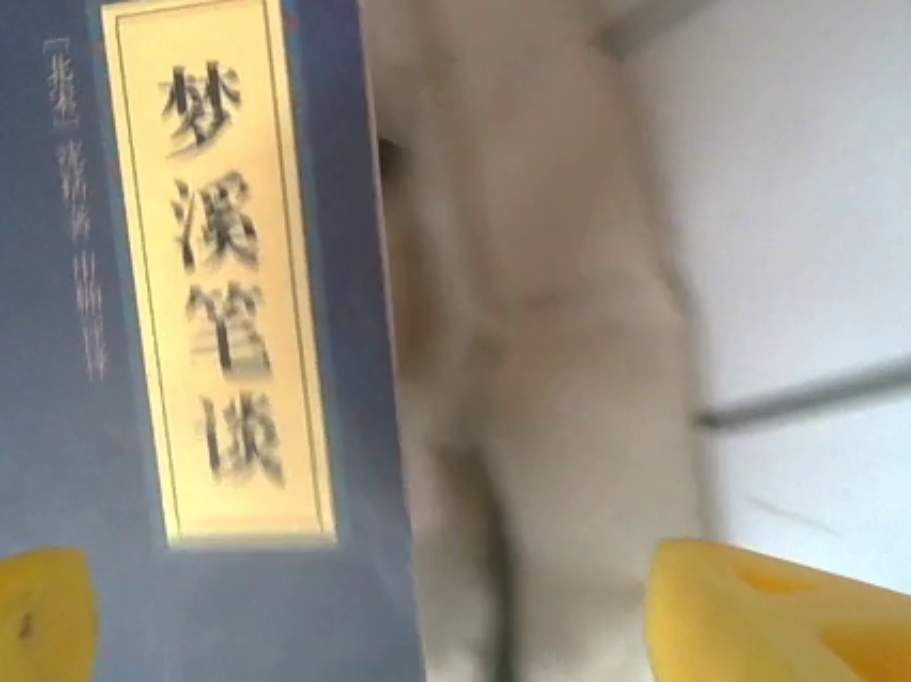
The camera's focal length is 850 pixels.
Q1. If the image were rotated by four quarter turns, would the book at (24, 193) sit on the right or left?
A1. left

Q2. Which vertical rule-of-thirds line is the book farther from: right or left?
A2. right

